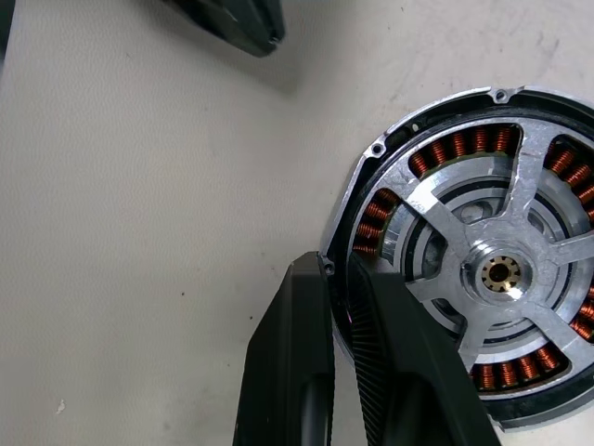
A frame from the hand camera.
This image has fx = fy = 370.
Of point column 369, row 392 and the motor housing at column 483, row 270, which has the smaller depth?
point column 369, row 392

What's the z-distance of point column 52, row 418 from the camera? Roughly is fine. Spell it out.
one hundred nine millimetres

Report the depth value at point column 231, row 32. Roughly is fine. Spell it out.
ninety-four millimetres

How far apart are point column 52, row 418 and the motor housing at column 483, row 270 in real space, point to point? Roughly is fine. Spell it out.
one hundred thirty-three millimetres

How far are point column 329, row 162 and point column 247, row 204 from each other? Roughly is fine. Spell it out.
thirty millimetres

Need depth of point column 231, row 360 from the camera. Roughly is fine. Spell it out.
one hundred twenty-one millimetres

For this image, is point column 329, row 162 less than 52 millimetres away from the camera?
no

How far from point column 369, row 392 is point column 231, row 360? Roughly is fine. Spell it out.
sixty-three millimetres

